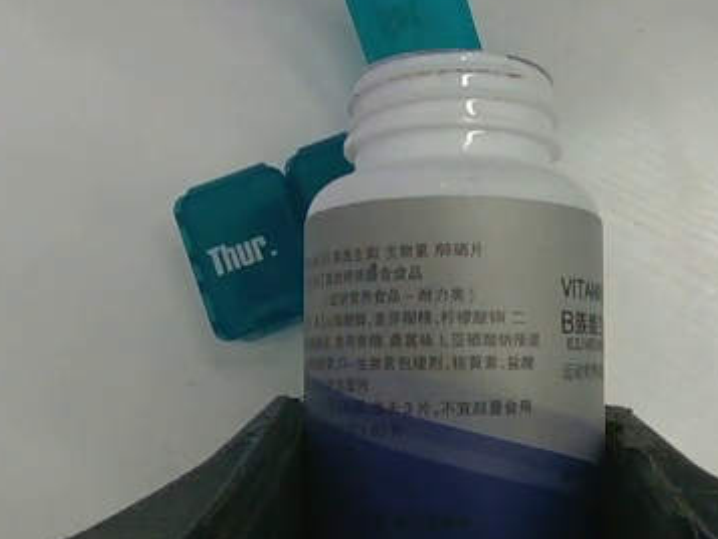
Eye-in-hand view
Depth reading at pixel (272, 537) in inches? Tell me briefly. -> The estimated depth of pixel (272, 537) from the camera is 4.3 inches.
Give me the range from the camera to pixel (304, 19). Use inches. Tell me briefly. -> The camera is separated from pixel (304, 19) by 9.2 inches.
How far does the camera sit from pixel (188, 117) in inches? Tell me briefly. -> From the lens, pixel (188, 117) is about 9.2 inches away.
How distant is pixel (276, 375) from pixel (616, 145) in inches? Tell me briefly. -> As the crow flies, pixel (616, 145) to pixel (276, 375) is 4.4 inches.
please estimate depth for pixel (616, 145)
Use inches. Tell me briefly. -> The z-distance from the camera to pixel (616, 145) is 8.5 inches.
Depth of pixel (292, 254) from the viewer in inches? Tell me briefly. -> The distance between the lens and pixel (292, 254) is 7.8 inches.
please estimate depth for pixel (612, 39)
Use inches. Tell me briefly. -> Pixel (612, 39) sits 8.8 inches from the camera.
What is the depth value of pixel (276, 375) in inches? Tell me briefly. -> Looking through the camera, pixel (276, 375) is about 8.5 inches away.
